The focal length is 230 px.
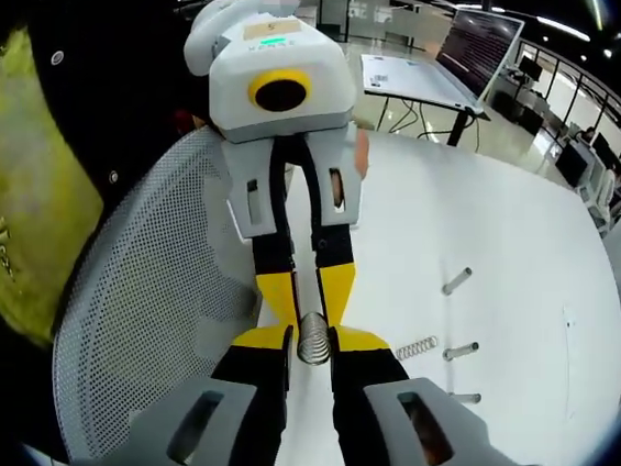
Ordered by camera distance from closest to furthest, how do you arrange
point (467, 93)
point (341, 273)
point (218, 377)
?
point (218, 377) → point (341, 273) → point (467, 93)

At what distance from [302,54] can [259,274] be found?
11.4 centimetres

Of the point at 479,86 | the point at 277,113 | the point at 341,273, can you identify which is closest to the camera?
the point at 277,113

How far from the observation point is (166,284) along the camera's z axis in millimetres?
199

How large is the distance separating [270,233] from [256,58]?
0.092 meters

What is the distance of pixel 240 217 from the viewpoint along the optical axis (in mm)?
133

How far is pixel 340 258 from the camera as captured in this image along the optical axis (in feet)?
0.432

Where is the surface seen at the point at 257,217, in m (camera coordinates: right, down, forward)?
(-0.031, -0.009, 0.133)

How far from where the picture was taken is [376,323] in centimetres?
25.9

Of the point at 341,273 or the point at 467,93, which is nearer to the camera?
the point at 341,273

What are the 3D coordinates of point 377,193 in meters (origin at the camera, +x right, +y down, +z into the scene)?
(0.116, -0.067, 0.387)

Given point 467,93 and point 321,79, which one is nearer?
point 321,79

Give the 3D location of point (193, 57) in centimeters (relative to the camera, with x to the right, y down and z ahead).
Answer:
(-5.8, -8.7, 8.1)

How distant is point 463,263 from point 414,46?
6.268m

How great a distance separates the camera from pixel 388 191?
390mm

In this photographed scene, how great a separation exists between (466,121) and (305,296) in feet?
2.212

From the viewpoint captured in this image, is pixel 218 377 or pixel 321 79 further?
pixel 321 79

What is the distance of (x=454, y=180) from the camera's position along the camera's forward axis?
0.420 meters

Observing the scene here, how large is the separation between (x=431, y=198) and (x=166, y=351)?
0.459 m

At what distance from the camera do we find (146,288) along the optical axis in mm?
177

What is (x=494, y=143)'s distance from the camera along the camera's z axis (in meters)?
2.146

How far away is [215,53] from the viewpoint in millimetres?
81

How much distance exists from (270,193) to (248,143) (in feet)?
0.115
